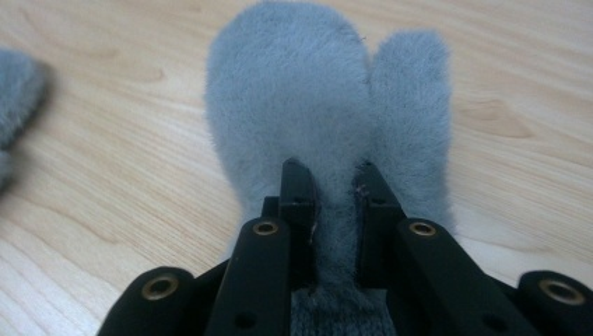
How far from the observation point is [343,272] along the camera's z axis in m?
0.09

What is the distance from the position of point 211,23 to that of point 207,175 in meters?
0.12

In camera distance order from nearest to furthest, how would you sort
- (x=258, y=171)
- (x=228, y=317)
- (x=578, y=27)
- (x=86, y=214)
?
1. (x=228, y=317)
2. (x=258, y=171)
3. (x=86, y=214)
4. (x=578, y=27)

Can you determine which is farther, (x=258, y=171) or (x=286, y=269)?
(x=258, y=171)

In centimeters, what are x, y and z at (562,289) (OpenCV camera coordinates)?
(4.9, 2.2, 5.5)

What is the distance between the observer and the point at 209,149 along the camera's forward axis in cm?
17.1

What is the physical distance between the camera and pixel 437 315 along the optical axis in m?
0.05

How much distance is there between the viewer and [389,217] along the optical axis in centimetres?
7.6

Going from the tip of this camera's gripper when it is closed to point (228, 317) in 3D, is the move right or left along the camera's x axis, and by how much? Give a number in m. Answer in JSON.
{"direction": "left", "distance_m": 0.019}

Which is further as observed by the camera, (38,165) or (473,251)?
(38,165)

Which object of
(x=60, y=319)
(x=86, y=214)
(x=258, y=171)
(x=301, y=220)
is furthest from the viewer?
(x=86, y=214)

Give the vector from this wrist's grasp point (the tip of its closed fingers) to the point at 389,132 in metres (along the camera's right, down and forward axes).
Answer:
(0.027, -0.020, 0.004)

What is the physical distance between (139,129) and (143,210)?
51 mm

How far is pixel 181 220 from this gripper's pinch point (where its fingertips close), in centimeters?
8.1

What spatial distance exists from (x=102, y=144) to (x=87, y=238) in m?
0.05

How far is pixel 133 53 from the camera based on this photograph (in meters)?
0.20

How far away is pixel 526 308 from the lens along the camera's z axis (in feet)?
0.18

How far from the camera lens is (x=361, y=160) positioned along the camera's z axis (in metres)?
0.10

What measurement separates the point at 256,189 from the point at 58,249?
0.12 metres

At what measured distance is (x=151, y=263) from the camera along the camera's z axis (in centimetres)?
14.4

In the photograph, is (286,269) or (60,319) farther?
(60,319)

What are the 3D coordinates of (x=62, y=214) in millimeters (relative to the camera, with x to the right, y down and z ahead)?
(-120, 24, 155)

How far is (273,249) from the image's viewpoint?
0.211 feet

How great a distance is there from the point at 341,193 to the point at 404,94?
5.8 cm

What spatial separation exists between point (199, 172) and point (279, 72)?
7.9 centimetres

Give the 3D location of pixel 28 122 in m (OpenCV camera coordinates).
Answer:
(-0.160, -0.027, 0.181)

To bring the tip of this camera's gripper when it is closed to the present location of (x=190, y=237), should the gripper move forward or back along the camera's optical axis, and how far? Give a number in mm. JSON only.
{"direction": "forward", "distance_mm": 37}
